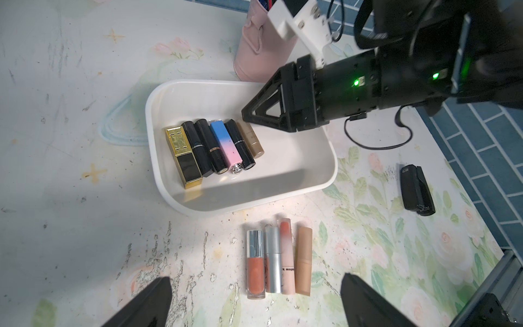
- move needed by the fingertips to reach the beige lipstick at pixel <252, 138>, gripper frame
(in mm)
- 5mm to the left, 5mm up and 221mm forward.
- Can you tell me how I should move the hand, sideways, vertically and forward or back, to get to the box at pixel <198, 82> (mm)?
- 75mm to the left, 81mm up and 202mm forward.
